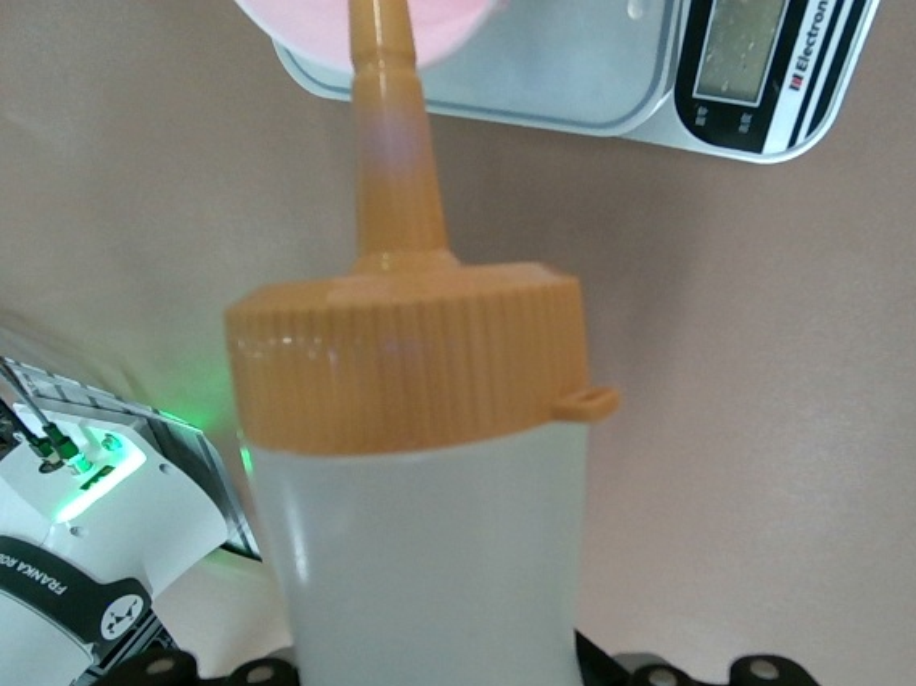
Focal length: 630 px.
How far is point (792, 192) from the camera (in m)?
0.232
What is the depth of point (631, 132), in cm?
22.0
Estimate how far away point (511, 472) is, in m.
0.086
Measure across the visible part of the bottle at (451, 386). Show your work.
Real size ≈ 5.1 cm
Edges: (242, 425), (586, 362)
Size in the image = √((586 − 242)² + (425 − 362)²) = 350 px
